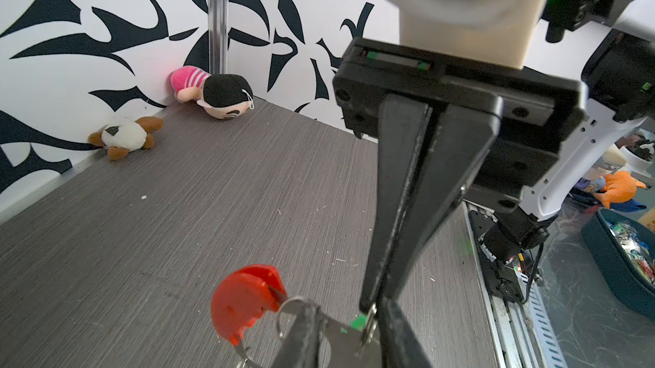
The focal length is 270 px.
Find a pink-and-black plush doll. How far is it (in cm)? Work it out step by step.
Location: (221, 92)
Endpoints: (172, 85), (253, 102)
Size in the image = sqrt((253 - 172)^2 + (102 - 85)^2) = 83 px
True size ≈ 18.0 cm
Distance from the camera = focal length * true size / size in the image = 270 * 18.0 / 83 = 58.6 cm
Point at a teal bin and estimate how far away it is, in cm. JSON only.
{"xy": [632, 288], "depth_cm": 57.7}
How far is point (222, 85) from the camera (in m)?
0.584
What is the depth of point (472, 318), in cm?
45.9
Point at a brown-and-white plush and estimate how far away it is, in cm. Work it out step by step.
Location: (124, 137)
Endpoints: (122, 121), (132, 150)
Size in the image = sqrt((132 - 122)^2 + (150 - 121)^2) = 31 px
True size ≈ 5.3 cm
Distance from the camera = focal length * true size / size in the image = 270 * 5.3 / 31 = 46.2 cm
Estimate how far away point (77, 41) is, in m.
0.414
